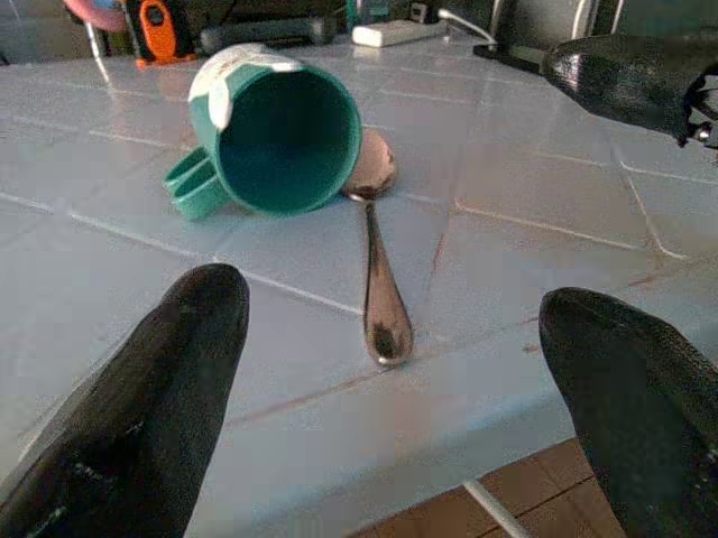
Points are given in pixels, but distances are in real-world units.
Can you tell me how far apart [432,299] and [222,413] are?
129 mm

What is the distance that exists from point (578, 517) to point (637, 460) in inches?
36.08

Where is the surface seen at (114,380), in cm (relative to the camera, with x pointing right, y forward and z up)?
(-3.4, 6.3, -1.6)

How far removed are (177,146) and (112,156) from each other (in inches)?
1.87

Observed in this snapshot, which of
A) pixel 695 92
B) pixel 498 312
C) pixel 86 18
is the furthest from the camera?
pixel 86 18

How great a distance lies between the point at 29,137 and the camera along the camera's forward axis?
0.382 metres

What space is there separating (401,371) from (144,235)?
16.3 centimetres

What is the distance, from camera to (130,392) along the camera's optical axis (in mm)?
60

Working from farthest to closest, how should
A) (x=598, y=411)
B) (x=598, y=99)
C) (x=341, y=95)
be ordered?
(x=341, y=95)
(x=598, y=99)
(x=598, y=411)

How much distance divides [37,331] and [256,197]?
11.9 centimetres

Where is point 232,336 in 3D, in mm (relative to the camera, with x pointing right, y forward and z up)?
(-26, 91, -14)

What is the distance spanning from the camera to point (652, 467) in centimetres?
6.6

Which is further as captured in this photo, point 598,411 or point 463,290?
point 463,290

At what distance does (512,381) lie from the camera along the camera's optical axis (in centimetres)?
16.3

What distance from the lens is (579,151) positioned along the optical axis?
1.116 feet

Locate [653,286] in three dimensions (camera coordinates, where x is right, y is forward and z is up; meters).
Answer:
(0.134, 0.207, -0.008)

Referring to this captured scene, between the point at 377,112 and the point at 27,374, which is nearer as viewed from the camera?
the point at 27,374

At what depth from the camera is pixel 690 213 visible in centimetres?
26.2

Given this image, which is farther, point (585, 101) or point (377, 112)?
point (377, 112)

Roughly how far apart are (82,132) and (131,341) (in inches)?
15.74

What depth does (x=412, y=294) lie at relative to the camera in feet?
0.668

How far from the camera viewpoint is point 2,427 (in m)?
0.151

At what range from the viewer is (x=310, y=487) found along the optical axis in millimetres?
135
